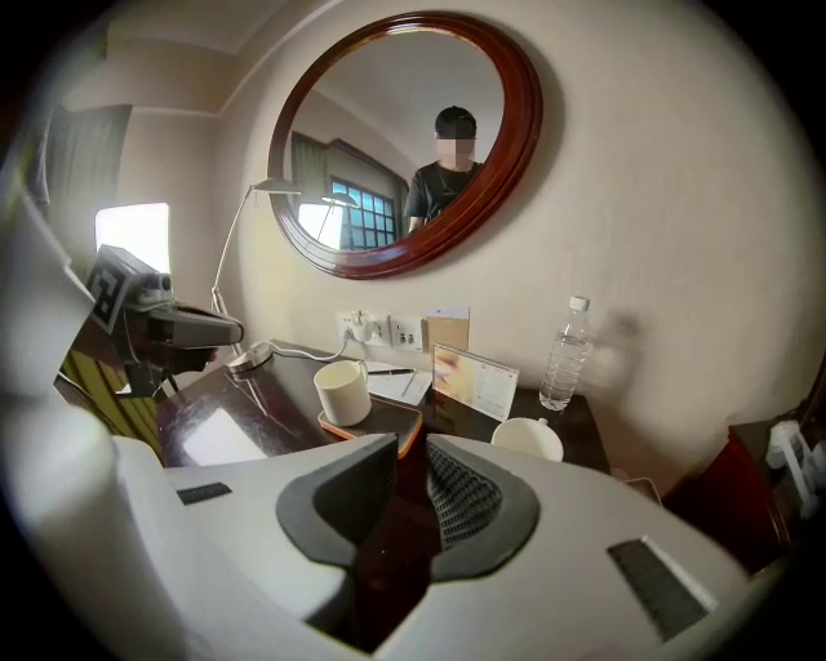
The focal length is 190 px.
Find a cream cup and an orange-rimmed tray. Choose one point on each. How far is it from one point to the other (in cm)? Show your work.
Cream cup: pixel (341, 391), depth ≈ 28.5 cm
Orange-rimmed tray: pixel (391, 425), depth ≈ 31.5 cm
Difference in the image plane ≈ 10.0 cm
Depth difference = 31.5 - 28.5 = 3.0 cm
Distance = √(difference in the image plane² + depth difference²) = √(10.0² + 3.0²) = 10.4 cm
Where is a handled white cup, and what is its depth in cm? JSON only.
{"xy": [525, 439], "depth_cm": 21.4}
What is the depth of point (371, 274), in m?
0.436
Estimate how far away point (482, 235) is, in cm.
33.6
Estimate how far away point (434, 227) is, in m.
0.344
